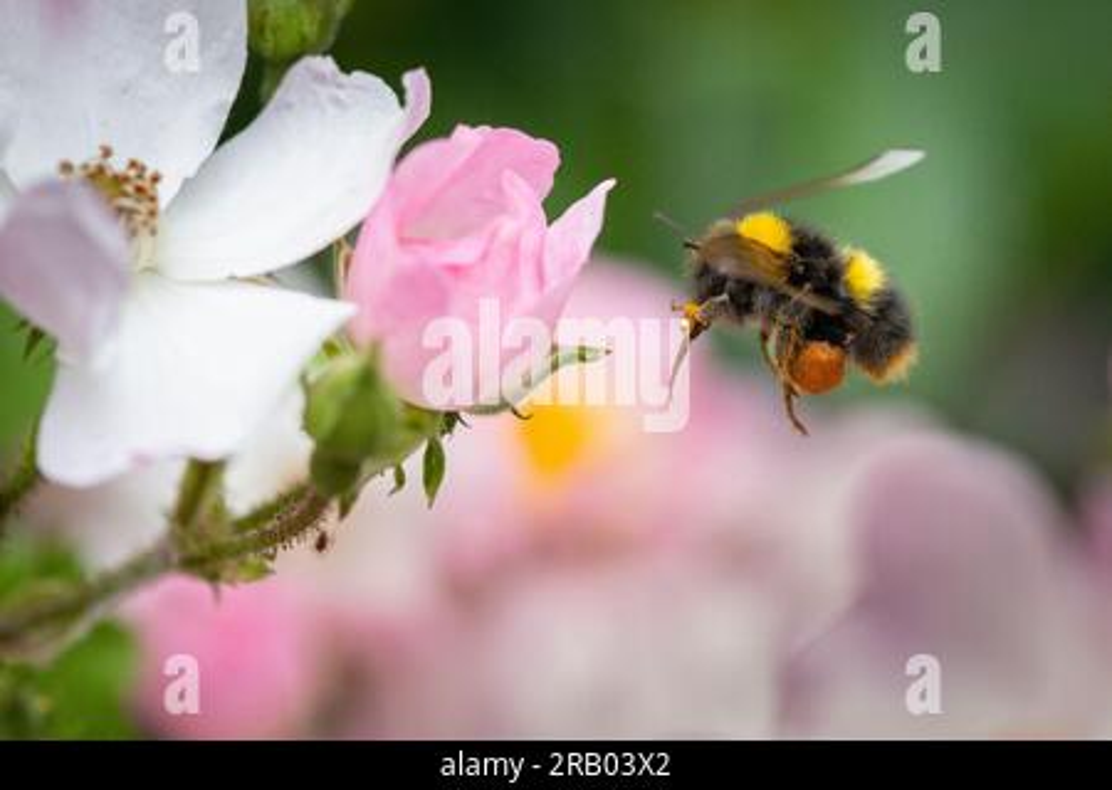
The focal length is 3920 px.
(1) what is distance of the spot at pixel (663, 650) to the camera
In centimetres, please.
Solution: ~32.1 centimetres
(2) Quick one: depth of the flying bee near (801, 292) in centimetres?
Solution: ~25.2 centimetres
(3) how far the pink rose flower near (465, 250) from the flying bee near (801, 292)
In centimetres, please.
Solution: ~4.4 centimetres
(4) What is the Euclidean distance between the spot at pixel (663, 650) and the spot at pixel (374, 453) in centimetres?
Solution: ~11.2 centimetres
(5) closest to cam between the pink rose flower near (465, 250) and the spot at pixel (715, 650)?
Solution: the pink rose flower near (465, 250)
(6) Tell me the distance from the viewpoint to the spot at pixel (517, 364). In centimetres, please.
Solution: ~21.3 centimetres
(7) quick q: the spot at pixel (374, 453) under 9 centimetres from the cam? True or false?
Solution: false
